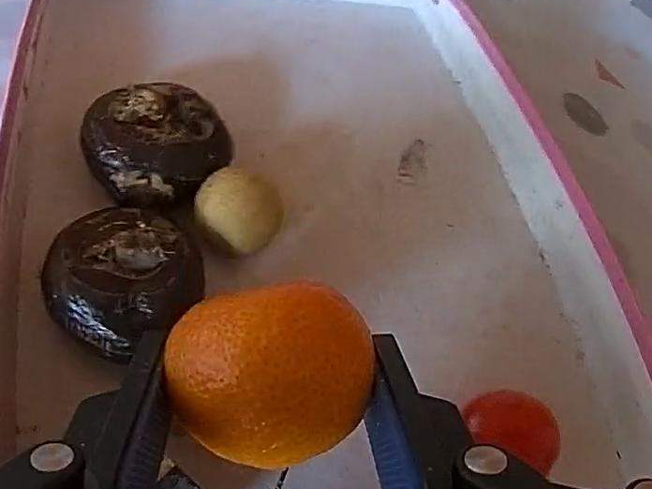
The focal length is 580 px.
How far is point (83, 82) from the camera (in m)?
0.208
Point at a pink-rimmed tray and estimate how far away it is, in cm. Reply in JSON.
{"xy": [570, 191], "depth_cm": 18.4}
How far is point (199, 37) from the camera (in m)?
0.235
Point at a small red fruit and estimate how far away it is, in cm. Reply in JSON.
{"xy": [514, 430], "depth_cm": 13.2}
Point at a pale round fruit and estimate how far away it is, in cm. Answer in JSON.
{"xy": [238, 212], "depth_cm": 15.9}
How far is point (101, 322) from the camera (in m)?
0.132
